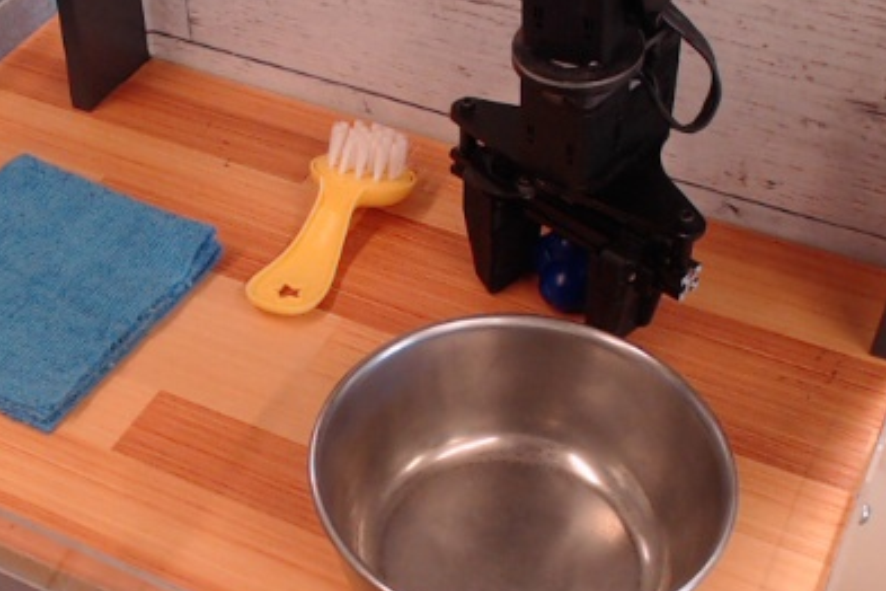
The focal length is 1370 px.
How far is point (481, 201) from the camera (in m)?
0.48
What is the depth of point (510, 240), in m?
0.49
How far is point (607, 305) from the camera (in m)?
0.45
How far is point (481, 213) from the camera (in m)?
0.48
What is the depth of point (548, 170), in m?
0.44
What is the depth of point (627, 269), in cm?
43.7
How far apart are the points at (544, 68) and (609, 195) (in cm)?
5.0
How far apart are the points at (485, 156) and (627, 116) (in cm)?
5.9
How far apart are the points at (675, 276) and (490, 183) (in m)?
0.07
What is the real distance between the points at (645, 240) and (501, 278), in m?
0.08
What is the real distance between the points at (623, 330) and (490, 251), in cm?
5.9
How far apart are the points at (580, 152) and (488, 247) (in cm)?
7.0
